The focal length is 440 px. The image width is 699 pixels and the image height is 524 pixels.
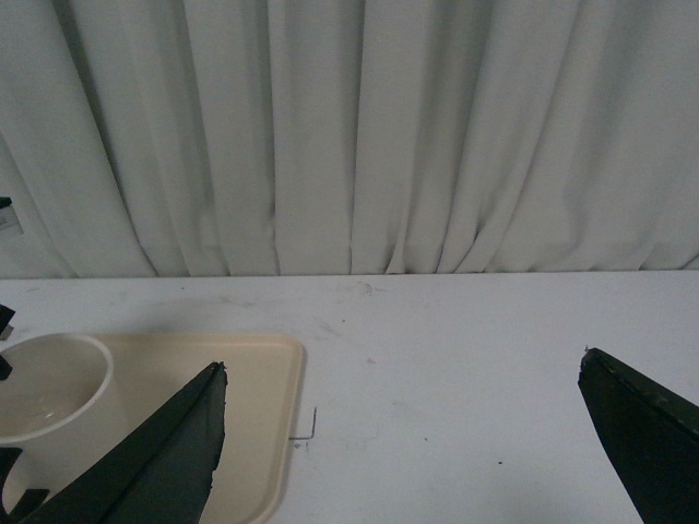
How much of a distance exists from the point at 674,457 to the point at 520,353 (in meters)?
0.442

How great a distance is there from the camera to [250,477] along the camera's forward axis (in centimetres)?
35.1

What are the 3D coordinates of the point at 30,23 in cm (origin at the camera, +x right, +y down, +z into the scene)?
(-31.4, -24.0, 42.4)

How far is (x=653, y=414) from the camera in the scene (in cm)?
7.6

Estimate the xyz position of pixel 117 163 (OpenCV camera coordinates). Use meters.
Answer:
(-0.280, -0.125, 0.520)

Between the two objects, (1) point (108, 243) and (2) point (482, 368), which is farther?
(1) point (108, 243)

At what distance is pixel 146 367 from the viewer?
470mm

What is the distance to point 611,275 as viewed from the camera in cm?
62.5

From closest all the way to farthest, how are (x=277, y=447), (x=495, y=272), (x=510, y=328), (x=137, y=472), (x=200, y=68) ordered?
1. (x=137, y=472)
2. (x=277, y=447)
3. (x=200, y=68)
4. (x=510, y=328)
5. (x=495, y=272)

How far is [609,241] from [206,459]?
638 millimetres

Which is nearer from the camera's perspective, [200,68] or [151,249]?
[200,68]

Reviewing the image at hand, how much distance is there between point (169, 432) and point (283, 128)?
1.415ft

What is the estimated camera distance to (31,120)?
1.559ft

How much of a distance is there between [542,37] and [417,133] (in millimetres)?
149

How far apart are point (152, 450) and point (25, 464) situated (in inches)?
11.25

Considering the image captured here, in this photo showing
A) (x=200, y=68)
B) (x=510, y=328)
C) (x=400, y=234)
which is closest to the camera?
(x=200, y=68)

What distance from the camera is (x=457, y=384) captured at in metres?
0.447

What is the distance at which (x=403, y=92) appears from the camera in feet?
1.480

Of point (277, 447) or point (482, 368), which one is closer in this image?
point (277, 447)

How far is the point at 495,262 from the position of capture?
61.7 centimetres

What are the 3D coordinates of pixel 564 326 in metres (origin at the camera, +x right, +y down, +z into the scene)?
(0.261, 0.073, 0.527)

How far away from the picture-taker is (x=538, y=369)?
0.466 metres

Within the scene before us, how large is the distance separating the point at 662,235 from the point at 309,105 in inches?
19.73
